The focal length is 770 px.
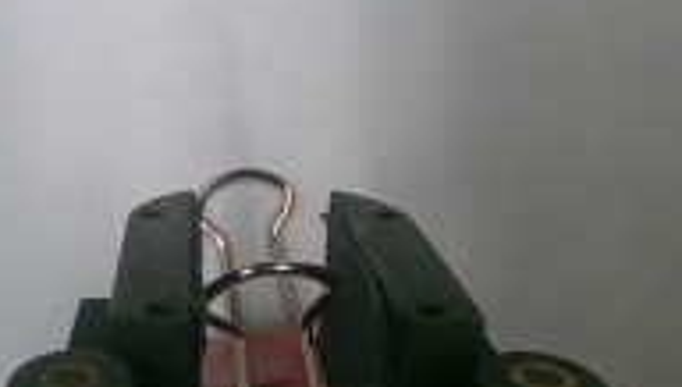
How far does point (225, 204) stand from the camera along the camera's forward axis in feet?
0.443

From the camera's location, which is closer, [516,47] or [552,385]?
[552,385]

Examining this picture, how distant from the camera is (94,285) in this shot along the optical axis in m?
0.131

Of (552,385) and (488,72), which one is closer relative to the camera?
(552,385)

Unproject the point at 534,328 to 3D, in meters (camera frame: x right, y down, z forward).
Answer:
(0.033, 0.024, 0.141)

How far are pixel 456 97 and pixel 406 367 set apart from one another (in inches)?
2.82

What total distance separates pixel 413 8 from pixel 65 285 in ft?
0.257

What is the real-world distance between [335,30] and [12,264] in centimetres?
7.1

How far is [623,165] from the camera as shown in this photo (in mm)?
144

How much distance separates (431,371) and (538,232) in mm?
67

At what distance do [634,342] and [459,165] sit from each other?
4.3 cm

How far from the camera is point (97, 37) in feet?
0.440

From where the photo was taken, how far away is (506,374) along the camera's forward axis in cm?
7.9

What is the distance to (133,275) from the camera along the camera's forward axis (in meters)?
0.086

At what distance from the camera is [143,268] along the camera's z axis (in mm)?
87

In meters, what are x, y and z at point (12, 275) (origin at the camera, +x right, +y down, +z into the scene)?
(-0.058, 0.014, 0.130)

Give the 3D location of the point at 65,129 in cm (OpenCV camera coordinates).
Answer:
(-4.9, -1.2, 13.2)

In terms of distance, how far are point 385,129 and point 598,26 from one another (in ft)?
0.133

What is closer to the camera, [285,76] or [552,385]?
[552,385]

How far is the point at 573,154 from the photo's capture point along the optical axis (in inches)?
5.64

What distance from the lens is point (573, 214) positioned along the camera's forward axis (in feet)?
0.468
